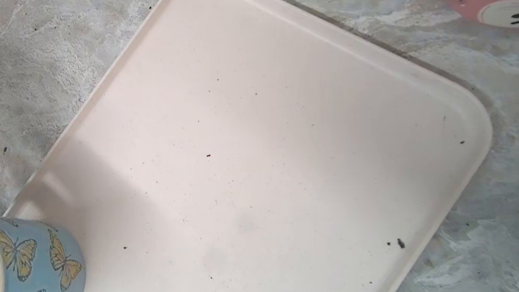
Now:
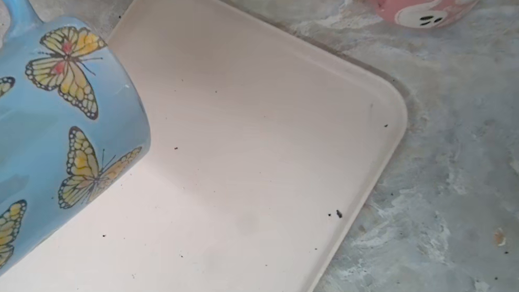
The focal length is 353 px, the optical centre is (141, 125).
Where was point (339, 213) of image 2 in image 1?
[400, 242]
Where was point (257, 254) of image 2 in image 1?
[300, 282]
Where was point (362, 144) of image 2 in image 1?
[432, 162]
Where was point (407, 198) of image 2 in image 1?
[487, 231]
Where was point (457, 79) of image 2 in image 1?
out of view
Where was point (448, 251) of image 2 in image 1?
out of view
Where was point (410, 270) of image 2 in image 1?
out of view
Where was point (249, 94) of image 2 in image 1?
[295, 98]
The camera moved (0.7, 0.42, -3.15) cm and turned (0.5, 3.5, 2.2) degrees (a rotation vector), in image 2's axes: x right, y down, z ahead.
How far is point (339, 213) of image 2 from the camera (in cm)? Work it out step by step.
In image 1: (400, 242)
Lens distortion: small, but non-square pixels can throw off triangulation
Depth: about 28.1 cm
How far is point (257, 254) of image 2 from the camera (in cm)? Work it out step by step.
In image 1: (300, 282)
Lens distortion: small, but non-square pixels can throw off triangulation
Depth: about 28.9 cm
